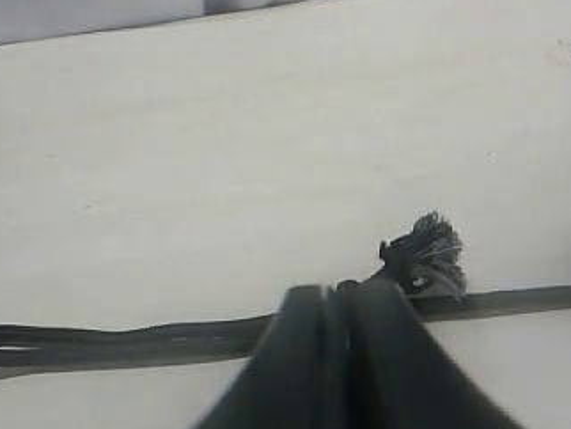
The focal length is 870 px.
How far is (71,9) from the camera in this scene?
25.48 inches

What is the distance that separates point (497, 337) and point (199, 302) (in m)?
0.135

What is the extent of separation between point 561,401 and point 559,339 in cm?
3.2

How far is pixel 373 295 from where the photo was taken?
111mm

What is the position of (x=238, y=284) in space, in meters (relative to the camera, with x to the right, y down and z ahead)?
(-0.022, 0.032, 0.410)

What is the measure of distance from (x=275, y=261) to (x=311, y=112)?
0.136 meters

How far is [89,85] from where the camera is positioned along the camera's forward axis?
59.1 centimetres

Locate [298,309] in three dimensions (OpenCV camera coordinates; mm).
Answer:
(2, 11, 107)

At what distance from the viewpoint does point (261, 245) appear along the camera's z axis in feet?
1.416

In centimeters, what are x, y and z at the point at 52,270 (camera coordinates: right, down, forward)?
(-11.4, 2.7, 44.0)

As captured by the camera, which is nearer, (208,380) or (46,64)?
(208,380)

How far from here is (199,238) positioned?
0.442 m

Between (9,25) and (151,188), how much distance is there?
0.249m

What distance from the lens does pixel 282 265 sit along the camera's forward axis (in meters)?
0.417

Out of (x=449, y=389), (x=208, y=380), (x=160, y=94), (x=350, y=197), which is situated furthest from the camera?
(x=160, y=94)

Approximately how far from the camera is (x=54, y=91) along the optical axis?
59.0 centimetres

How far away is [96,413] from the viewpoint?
362 millimetres

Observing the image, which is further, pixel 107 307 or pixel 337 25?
pixel 337 25

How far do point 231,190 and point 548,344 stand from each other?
0.191 meters

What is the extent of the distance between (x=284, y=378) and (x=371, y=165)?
388mm

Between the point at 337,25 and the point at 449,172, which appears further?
the point at 337,25

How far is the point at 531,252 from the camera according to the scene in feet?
1.308

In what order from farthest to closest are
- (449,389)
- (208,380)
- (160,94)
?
(160,94) → (208,380) → (449,389)
